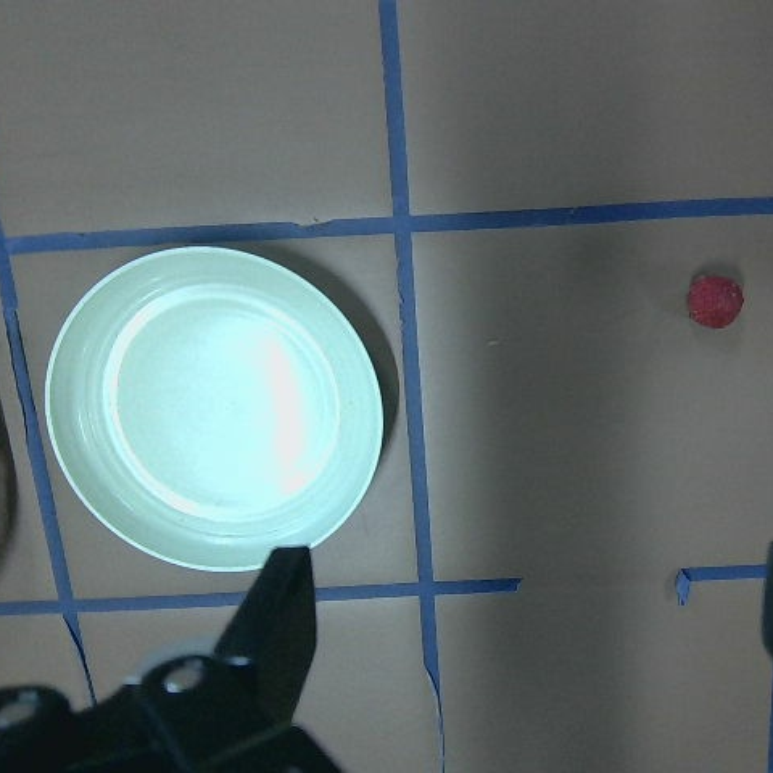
The plate seen at x=214, y=393 measures 0.200 meters across.
